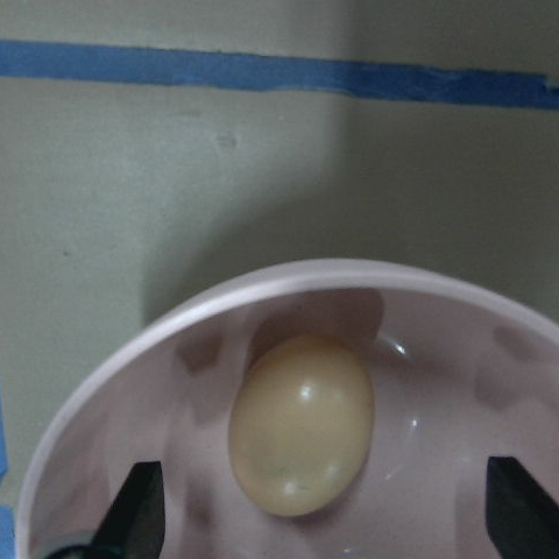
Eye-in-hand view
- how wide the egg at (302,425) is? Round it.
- 4 cm
